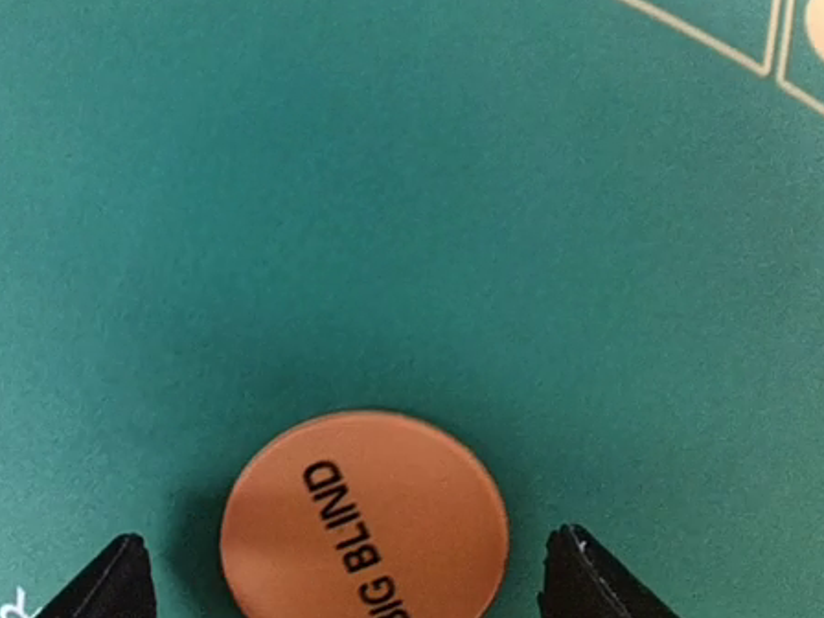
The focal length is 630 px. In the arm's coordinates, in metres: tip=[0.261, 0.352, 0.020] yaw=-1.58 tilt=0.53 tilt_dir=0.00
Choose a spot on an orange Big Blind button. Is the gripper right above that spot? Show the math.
Orange Big Blind button: at (365, 537)
Spot straight below the gripper: (350, 566)
Offset right in the picture ≈ 0.003 m
Offset up in the picture ≈ 0.005 m
Picture right, in the arm's axes = (cos(yaw), sin(yaw)) = (cos(-1.58), sin(-1.58)) = (-0.009, -1.000)
Picture up, in the arm's axes = (-sin(yaw), cos(yaw)) = (1.000, -0.009)
Move = offset right × picture right + offset up × picture up = 0.003 × (-0.009, -1.000) + 0.005 × (1.000, -0.009) = (0.005, -0.003) m
Goal = tip + move = (0.261, 0.352) + (0.005, -0.003) = (0.266, 0.349) m
Distance to move = √(0.005² + (-0.003)²) = 0.006 m
Lined up (within 0.02 m)? 0.006 < 0.02, so yes
